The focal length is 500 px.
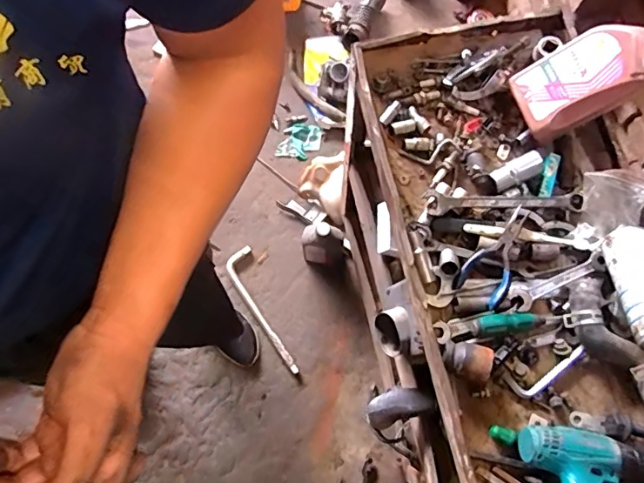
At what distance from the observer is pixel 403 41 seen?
2.693 feet

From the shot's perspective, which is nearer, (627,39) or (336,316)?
(627,39)

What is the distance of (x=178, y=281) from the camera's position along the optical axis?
37.1 cm

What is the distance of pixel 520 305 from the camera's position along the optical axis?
0.707 m

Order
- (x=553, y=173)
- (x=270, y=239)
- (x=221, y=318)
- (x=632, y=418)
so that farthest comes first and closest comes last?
1. (x=270, y=239)
2. (x=221, y=318)
3. (x=553, y=173)
4. (x=632, y=418)

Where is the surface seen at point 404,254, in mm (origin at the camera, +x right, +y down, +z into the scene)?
(117, 19, 701)

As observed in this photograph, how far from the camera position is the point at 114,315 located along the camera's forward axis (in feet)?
1.157

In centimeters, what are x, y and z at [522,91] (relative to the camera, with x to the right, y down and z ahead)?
(30.8, -22.9, 75.7)

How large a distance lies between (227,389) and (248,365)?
84 mm

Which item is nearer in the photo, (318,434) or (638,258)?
(638,258)

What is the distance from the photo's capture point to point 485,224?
73.2 centimetres

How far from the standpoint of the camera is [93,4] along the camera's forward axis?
0.221m

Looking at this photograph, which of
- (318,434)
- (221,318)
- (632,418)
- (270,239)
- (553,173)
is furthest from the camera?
(270,239)

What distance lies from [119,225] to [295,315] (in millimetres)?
1057

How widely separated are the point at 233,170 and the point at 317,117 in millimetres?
1267

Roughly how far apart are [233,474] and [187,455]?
0.431 feet

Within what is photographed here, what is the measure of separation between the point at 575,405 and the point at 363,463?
75.2 centimetres

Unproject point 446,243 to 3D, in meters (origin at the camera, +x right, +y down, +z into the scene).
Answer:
(0.189, 0.003, 0.745)

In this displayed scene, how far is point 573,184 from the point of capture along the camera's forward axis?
76.4 cm

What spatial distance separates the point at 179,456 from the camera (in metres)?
1.296

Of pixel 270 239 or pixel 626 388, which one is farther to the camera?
pixel 270 239

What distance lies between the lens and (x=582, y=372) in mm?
684

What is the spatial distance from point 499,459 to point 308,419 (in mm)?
747
